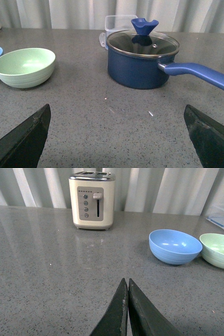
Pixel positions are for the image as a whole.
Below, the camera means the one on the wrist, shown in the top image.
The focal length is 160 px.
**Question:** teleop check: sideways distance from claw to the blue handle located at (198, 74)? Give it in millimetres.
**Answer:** 150 millimetres right.

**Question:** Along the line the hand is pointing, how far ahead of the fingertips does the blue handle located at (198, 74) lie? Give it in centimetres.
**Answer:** 15.0 centimetres.

